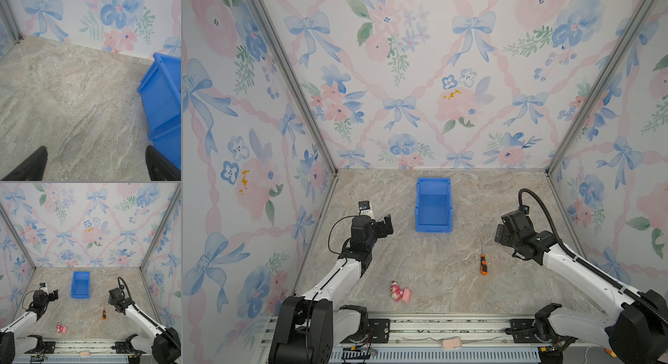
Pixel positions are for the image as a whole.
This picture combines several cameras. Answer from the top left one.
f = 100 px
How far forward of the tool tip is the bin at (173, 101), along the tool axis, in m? 0.099 m.
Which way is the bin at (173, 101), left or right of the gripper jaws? Right.
